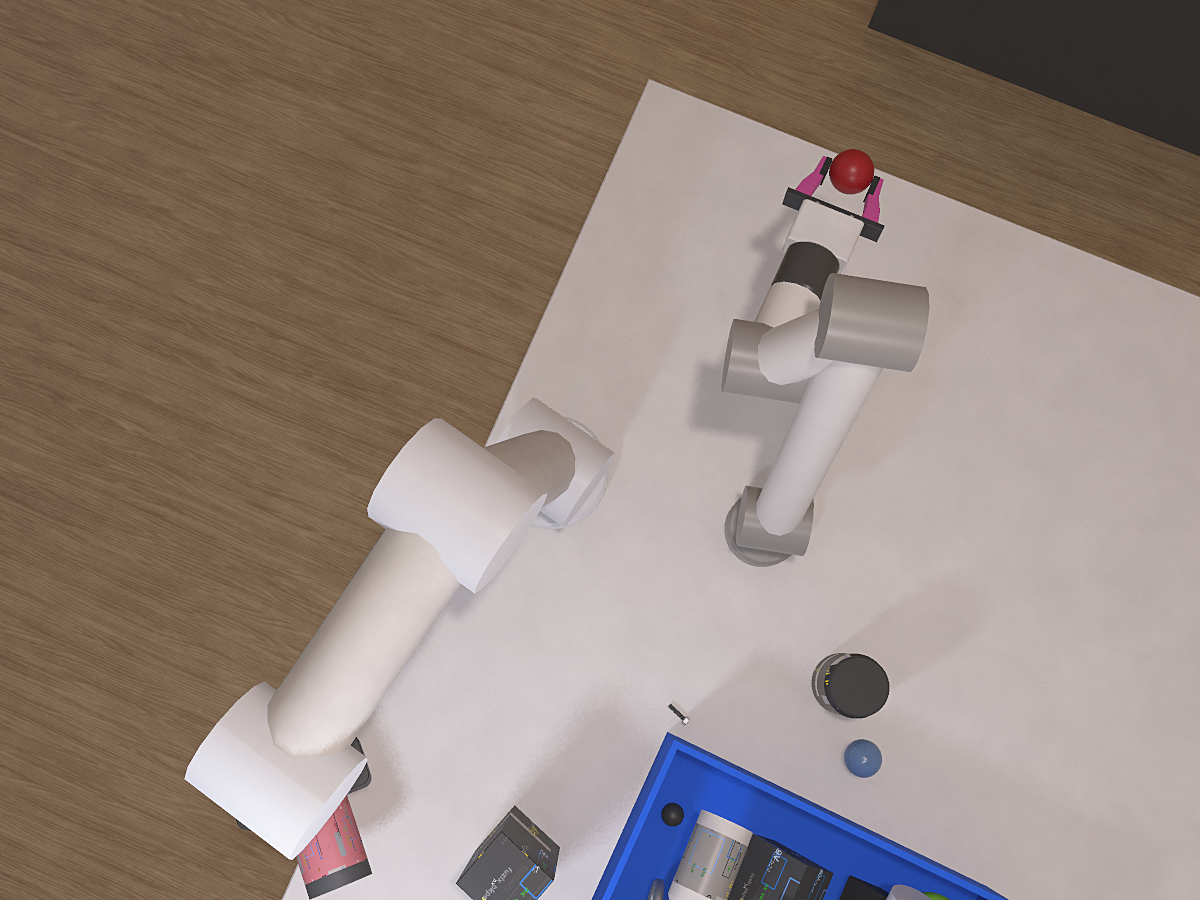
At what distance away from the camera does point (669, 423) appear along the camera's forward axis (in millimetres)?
1407

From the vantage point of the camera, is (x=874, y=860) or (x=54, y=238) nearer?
(x=874, y=860)

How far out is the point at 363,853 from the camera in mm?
1190

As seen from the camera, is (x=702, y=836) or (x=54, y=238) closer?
(x=702, y=836)

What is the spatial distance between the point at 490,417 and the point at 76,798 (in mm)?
1019

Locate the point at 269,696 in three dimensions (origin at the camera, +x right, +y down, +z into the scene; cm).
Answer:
(-27.7, 20.7, 97.5)

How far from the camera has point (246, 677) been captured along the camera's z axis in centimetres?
213.7

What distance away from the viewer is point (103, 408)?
7.286 feet

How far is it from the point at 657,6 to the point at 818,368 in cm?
163.4

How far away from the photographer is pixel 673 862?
1.319 metres

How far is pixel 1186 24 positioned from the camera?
6.483ft

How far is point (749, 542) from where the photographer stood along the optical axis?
126.2cm

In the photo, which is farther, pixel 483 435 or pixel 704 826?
pixel 483 435

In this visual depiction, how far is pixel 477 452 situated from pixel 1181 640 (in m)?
0.915

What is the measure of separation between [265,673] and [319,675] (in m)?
1.281

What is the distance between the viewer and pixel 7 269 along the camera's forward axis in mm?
2266

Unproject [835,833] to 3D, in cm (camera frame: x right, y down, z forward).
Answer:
(26.9, 43.7, 132.5)

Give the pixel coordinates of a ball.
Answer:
[851,171]
